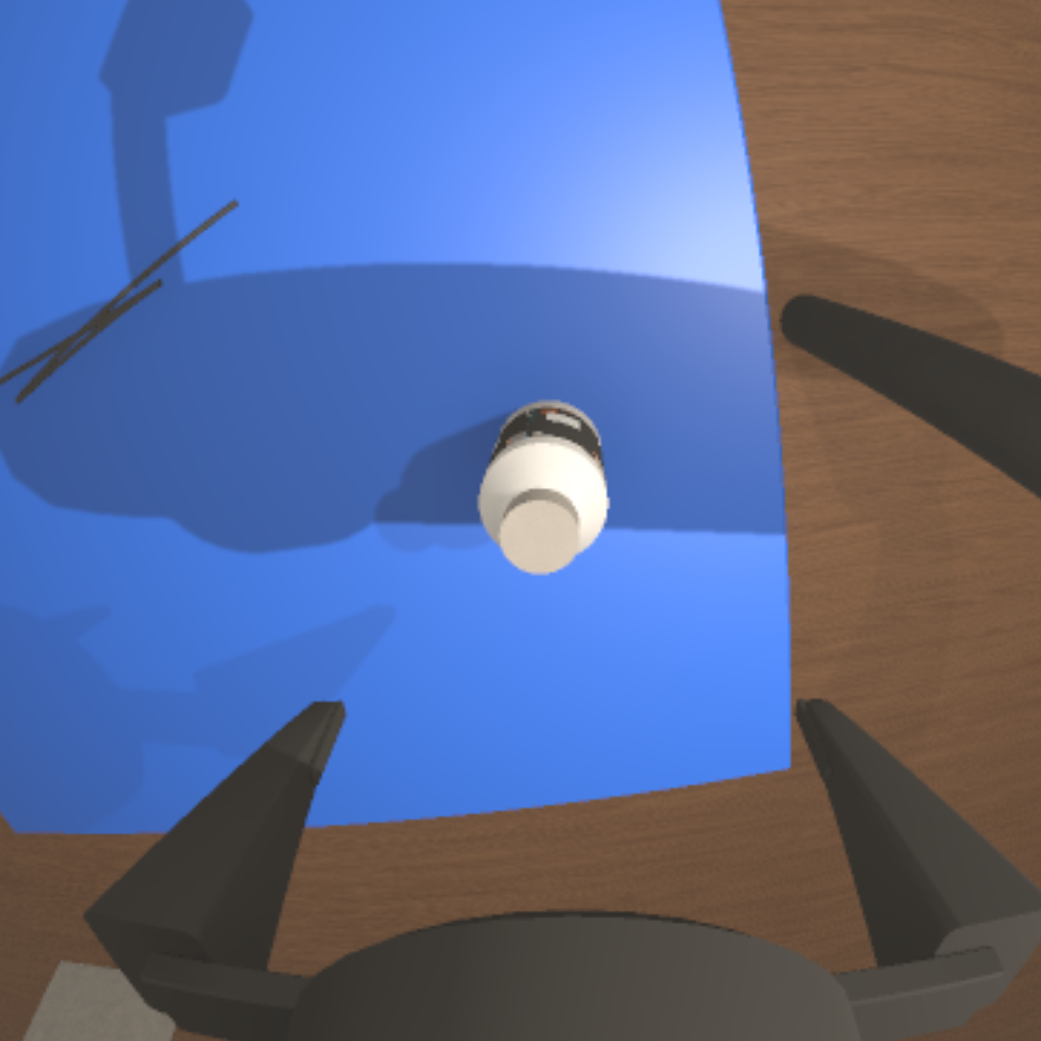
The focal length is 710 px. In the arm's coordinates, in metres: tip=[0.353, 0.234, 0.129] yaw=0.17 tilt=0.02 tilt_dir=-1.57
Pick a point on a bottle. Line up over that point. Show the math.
Bottle: at (544, 487)
Going straight down, the gripper lands at: (571, 518)
Offset right in the image ≈ -0.010 m
Offset up in the image ≈ 0.007 m
Image right, in the arm's axes = (cos(yaw), sin(yaw)) = (cos(0.17), sin(0.17)) = (0.986, 0.169)
Image up, in the arm's axes = (-sin(yaw), cos(yaw)) = (-0.169, 0.986)
Move = offset right × image right + offset up × image up = -0.010 × (0.986, 0.169) + 0.007 × (-0.169, 0.986) = (-0.011, 0.005) m
Goal = tip + move = (0.353, 0.234) + (-0.011, 0.005) = (0.342, 0.239) m
Distance to move = √((-0.011)² + 0.005²) = 0.012 m
Lined up before the move (within 0.02 m)? 0.012 < 0.02, so yes
